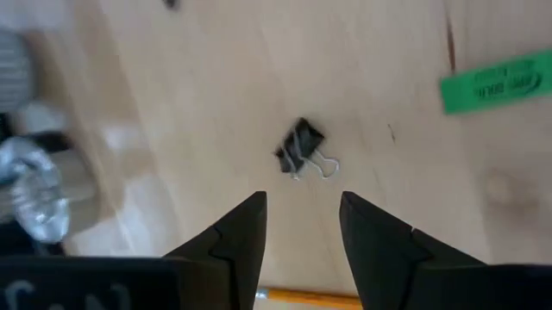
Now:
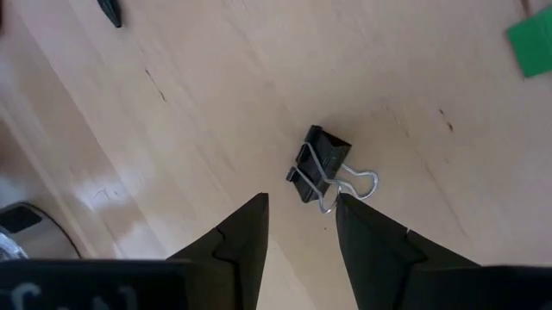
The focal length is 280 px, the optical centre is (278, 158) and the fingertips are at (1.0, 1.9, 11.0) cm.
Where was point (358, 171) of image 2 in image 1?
[326, 157]
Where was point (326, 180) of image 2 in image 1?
[301, 159]
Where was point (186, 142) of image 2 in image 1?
[202, 109]
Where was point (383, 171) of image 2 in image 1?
[344, 161]
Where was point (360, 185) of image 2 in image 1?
[326, 168]
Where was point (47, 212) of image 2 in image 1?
[75, 142]
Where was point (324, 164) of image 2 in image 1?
[302, 147]
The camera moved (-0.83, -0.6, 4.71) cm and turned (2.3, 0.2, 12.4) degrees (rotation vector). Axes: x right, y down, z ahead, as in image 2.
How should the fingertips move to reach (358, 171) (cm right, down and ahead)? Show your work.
In image 1: (326, 157)
Lens distortion: small
Corrected for the turn = (326, 157) rotated by (-2.3, -0.2, -12.4) degrees = (325, 158)
Disparity in x = 325 - 358 = -33 px
Pixels from centre = 325 - 278 = 47 px
Depth = (focal length · move right - pixels from centre · move ahead) / disparity = (280 · (-0.83) - 47 · 4.71) / (-33) = (-232.4 - 221.37) / (-33) = -453.77 / (-33) = 13.8 cm
Right of the camera = (x - centre x) · depth / focal length = (358 - 278) · 13.8 / 280 = 3.9 cm
Down from the camera = (y - centre y) · depth / focal length = (171 - 158) · 13.8 / 280 = 0.6 cm
Offset = (right, down, depth) - fingertips = (3.9, 0.6, 13.8) - (1.0, 1.9, 11.0) = (2.9, -1.3, 2.8) cm
Would closing now pinch that exact spot? no
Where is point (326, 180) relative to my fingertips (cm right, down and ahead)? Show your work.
In image 1: (301, 159)
Lens distortion: small
Corrected for the turn = (301, 159) rotated by (-2.3, -0.2, -12.4) degrees = (301, 165)
Disparity in x = 301 - 326 = -25 px
Pixels from centre = 301 - 278 = 23 px
Depth = (focal length · move right - pixels from centre · move ahead) / disparity = (280 · (-0.83) - 23 · 4.71) / (-25) = (-232.4 - 108.33) / (-25) = -340.73 / (-25) = 13.6 cm
Right of the camera = (x - centre x) · depth / focal length = (326 - 278) · 13.6 / 280 = 2.3 cm
Down from the camera = (y - centre y) · depth / focal length = (180 - 158) · 13.6 / 280 = 1.1 cm
Offset = (right, down, depth) - fingertips = (2.3, 1.1, 13.6) - (1.0, 1.9, 11.0) = (1.3, -0.8, 2.6) cm
Would closing now pinch that exact spot? no
